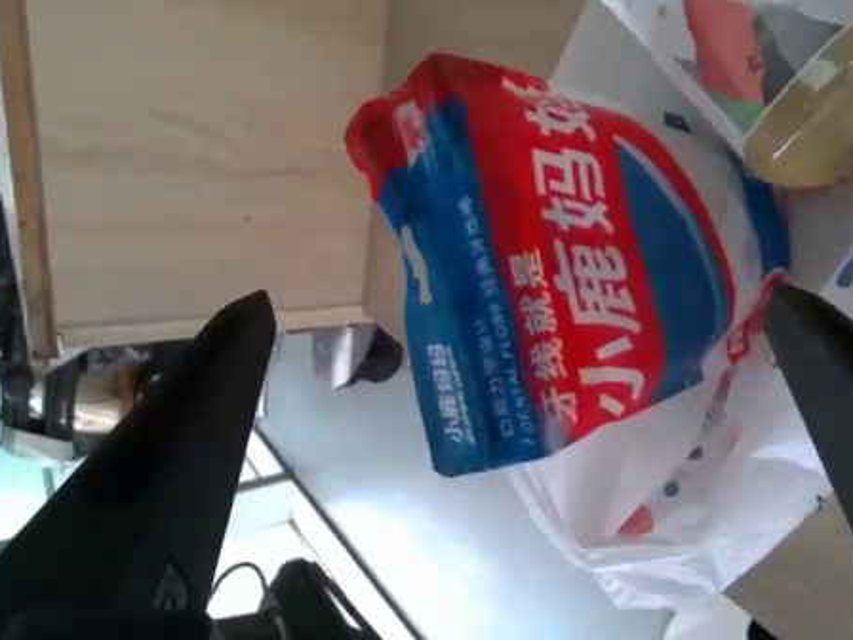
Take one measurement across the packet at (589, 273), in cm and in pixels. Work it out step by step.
Actual span ≈ 12.6 cm
Edges: (536, 78), (628, 416)
Apparent span = sqrt((628 - 536)^2 + (416 - 78)^2) = 350 px
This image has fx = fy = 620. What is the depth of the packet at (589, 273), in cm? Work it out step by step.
Distance from the camera = focal length * actual span / apparent span = 620 * 12.6 / 350 = 22.3 cm
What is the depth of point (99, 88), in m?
0.396
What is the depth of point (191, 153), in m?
0.443
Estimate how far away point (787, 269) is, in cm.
25.6
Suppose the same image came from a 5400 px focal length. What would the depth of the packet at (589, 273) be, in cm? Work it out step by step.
Distance from the camera = focal length * actual span / apparent span = 5400 * 12.6 / 350 = 194.4 cm
